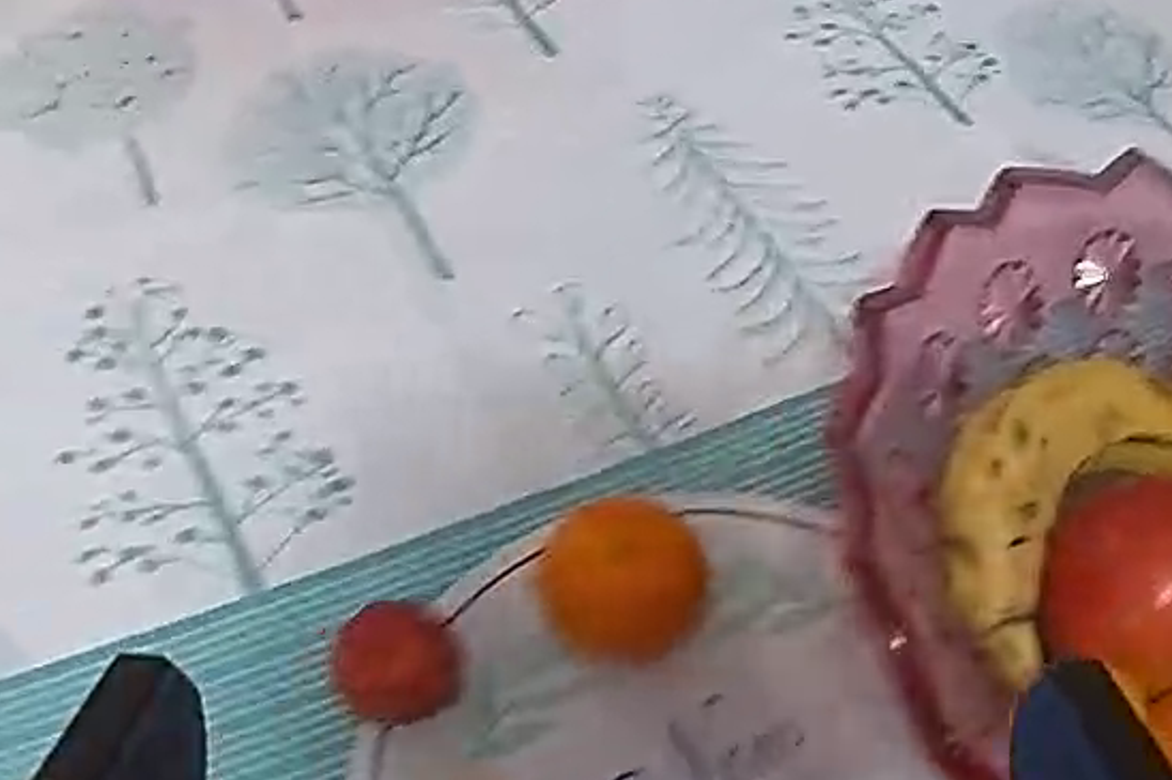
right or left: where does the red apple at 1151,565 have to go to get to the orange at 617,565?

left

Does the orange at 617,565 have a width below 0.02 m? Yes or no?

No

